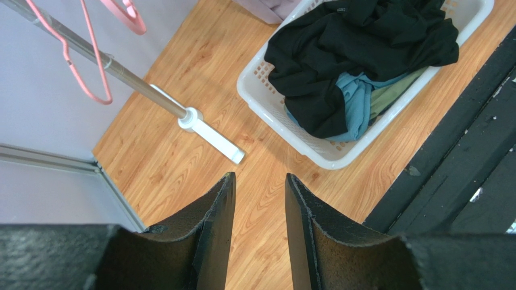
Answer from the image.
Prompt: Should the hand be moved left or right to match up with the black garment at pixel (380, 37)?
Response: Confirmed: right.

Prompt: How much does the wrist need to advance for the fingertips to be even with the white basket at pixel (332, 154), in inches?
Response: Still 7.1 inches.

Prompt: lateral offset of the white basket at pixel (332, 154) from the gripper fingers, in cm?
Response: Looks like 11.3 centimetres to the right.

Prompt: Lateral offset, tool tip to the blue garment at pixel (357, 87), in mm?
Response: 149 millimetres to the right.

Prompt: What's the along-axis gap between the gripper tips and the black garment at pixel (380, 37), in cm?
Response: Around 27.7 centimetres forward.

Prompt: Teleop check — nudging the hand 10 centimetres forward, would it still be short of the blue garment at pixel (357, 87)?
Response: yes

